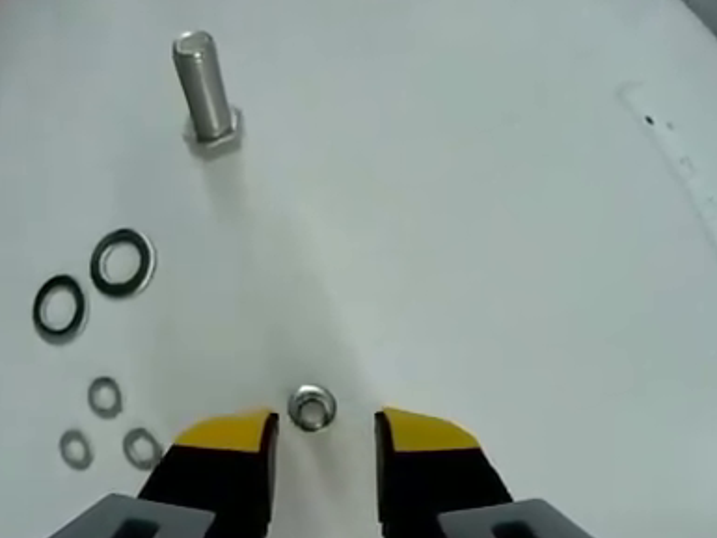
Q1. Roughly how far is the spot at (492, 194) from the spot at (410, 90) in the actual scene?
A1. Roughly 8.3 centimetres in a straight line.

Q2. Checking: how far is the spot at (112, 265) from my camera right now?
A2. That's 16.7 centimetres.

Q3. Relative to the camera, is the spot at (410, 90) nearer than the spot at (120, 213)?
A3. No.

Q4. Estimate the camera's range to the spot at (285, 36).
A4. About 23.3 centimetres from the camera.

